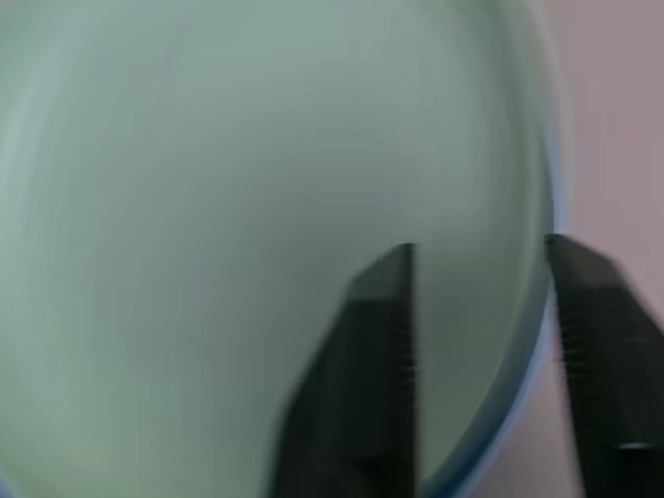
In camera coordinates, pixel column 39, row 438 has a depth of 224 millimeters.
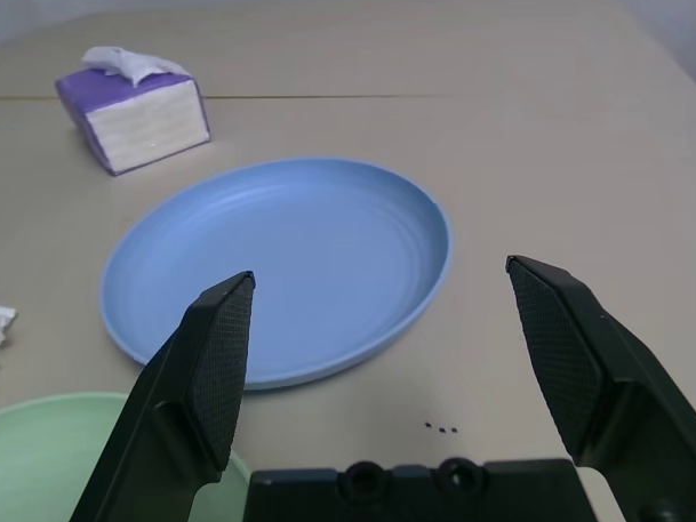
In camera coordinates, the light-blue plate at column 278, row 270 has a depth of 275 millimeters.
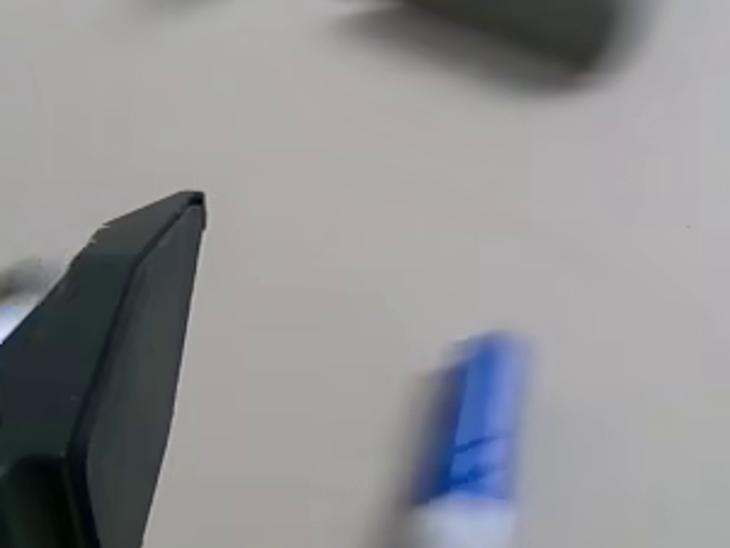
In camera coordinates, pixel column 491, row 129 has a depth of 235 millimeters.
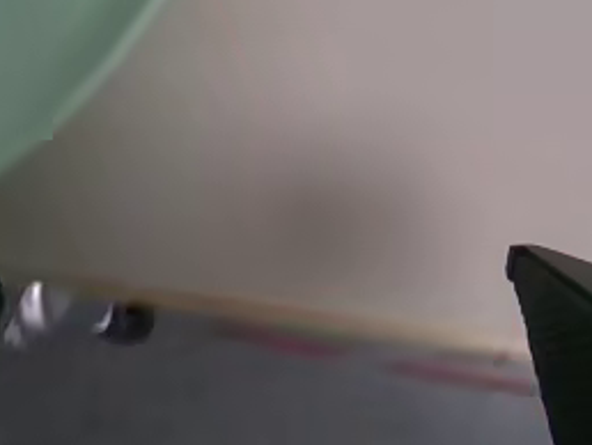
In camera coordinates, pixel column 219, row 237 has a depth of 200 millimeters.
